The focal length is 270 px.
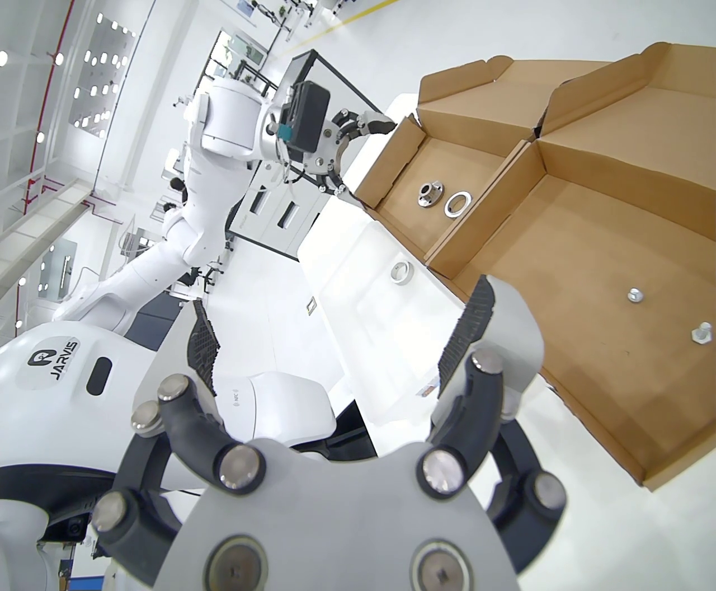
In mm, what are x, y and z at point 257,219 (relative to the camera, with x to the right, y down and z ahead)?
(-346, -275, 1081)

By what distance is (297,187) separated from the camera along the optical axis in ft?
3.510

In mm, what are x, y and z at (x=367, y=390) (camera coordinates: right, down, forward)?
(47, 198, 511)

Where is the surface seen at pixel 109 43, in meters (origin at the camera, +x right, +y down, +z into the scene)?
(-3.829, -4.055, 4.025)

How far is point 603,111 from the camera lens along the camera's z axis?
0.301 m

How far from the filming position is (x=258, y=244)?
1148mm

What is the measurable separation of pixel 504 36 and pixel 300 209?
5.288 ft

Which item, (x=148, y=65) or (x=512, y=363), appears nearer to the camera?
(x=512, y=363)

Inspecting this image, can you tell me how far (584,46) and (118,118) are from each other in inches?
258.04

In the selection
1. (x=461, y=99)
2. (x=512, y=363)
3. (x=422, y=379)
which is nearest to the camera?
(x=512, y=363)

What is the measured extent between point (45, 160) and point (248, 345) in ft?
17.584

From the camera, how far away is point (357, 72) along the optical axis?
2800 millimetres

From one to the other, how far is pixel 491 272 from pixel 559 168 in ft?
0.532

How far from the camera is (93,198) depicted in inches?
199.34

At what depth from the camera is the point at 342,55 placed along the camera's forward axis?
322.3 centimetres

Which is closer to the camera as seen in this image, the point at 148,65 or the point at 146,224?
the point at 148,65

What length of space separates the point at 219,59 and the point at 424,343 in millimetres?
6405

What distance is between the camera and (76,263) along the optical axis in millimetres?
4997

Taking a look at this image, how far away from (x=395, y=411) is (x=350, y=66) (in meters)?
3.737

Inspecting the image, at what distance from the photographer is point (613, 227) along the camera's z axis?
0.929ft

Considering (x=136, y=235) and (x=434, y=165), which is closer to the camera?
(x=434, y=165)

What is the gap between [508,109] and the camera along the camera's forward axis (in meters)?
0.393

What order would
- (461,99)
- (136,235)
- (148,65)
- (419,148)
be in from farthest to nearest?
(136,235) → (148,65) → (419,148) → (461,99)
